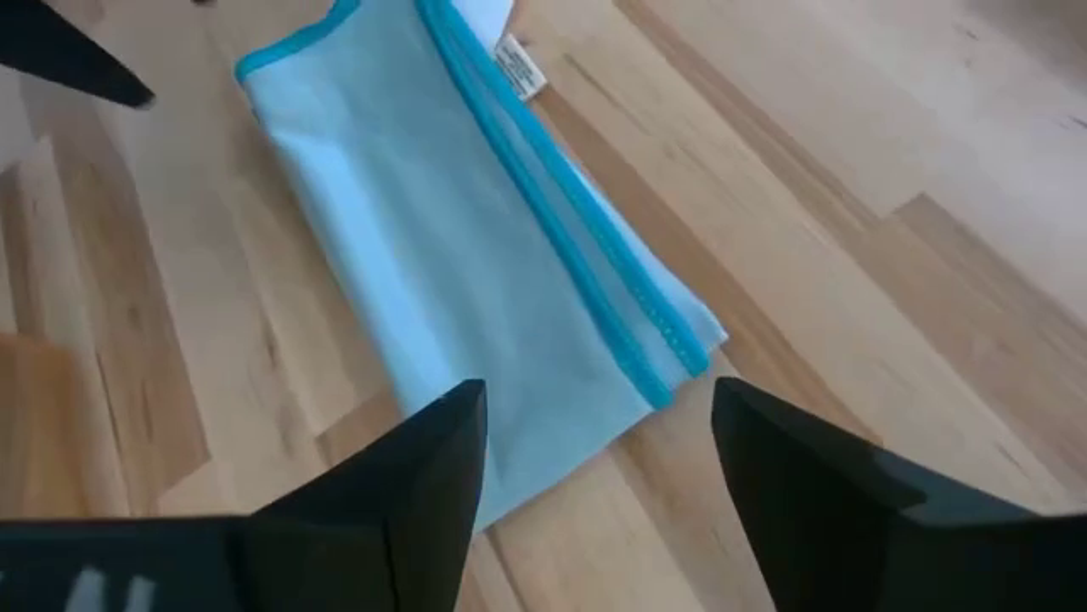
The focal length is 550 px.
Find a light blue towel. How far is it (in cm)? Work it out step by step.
Location: (512, 291)
Opposite edges: (352, 301), (567, 162)
Size in the image = sqrt((567 - 352)^2 + (301 - 162)^2) = 256 px
Real size: about 9.1 cm
Depth = focal length * real size / size in the image = 550 * 9.1 / 256 = 19.6 cm
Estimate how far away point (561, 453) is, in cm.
17.0
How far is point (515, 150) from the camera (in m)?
0.192
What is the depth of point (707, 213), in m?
0.175
